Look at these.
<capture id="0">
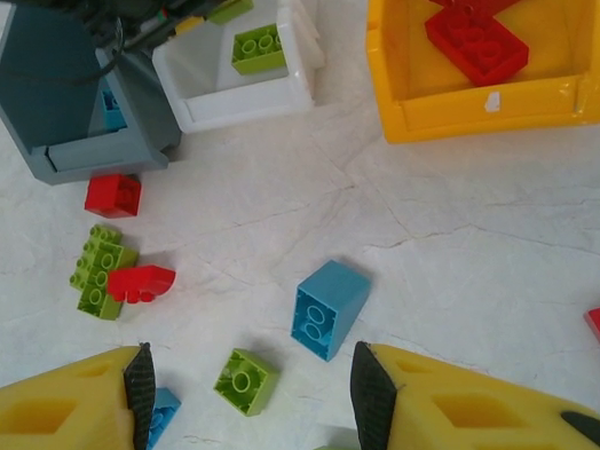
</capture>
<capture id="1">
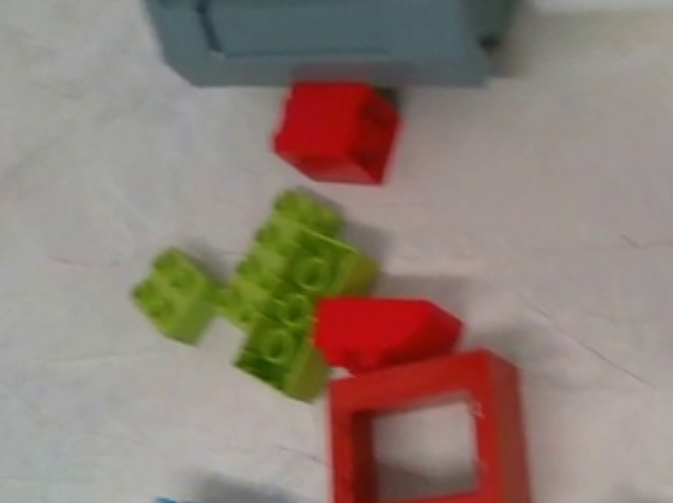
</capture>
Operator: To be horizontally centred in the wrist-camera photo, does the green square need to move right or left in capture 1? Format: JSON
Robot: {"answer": "right"}
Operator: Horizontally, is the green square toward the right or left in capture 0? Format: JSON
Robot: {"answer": "left"}
